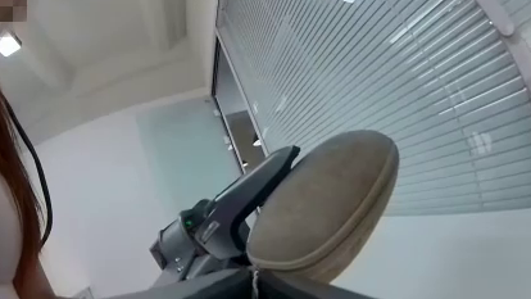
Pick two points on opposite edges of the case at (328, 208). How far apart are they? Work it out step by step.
Actual size ≈ 6.8 cm
Edges: (287, 176), (367, 238)
Size in the image = √((367 − 287)² + (238 − 176)²) = 101 px
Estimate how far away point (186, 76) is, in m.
2.281
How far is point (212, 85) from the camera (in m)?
1.966
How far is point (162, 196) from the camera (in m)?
1.817
